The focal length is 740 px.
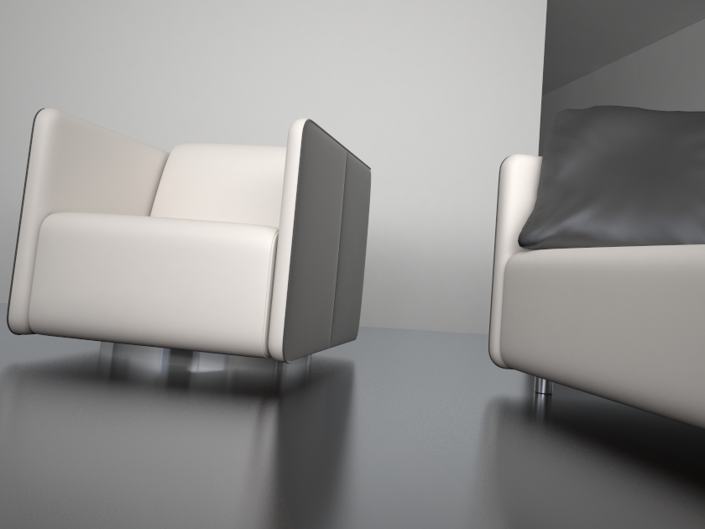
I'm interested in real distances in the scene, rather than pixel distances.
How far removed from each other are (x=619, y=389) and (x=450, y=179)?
9.11ft

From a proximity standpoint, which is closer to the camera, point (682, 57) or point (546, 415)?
point (546, 415)

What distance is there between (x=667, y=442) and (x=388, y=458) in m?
0.64

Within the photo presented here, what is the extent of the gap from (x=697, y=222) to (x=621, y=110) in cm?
44

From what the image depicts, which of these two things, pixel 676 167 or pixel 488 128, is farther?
pixel 488 128

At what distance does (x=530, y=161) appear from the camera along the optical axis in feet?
6.82

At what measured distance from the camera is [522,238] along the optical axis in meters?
1.97

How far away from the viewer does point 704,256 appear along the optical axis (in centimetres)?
128

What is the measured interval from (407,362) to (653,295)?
120 centimetres

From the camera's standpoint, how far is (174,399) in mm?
1526

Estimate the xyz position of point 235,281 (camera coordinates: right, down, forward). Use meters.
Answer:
(-0.29, 0.04, 1.83)

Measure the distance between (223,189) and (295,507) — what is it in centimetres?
171

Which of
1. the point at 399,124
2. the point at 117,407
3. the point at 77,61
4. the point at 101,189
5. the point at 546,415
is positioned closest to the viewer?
the point at 117,407

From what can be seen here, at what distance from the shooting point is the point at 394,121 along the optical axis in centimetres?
411

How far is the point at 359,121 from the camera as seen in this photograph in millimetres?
4067

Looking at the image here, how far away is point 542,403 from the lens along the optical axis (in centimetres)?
184

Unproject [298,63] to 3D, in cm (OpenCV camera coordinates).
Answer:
(-30, -110, 400)

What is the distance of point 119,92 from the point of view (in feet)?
12.5

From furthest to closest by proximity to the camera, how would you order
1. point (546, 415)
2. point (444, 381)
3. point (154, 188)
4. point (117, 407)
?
point (154, 188), point (444, 381), point (546, 415), point (117, 407)

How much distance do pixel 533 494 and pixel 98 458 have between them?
59 centimetres

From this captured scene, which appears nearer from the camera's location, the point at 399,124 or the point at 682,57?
the point at 399,124

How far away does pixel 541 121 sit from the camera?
24.4 ft

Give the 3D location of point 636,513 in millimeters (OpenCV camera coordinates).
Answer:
(367, 319, 976)
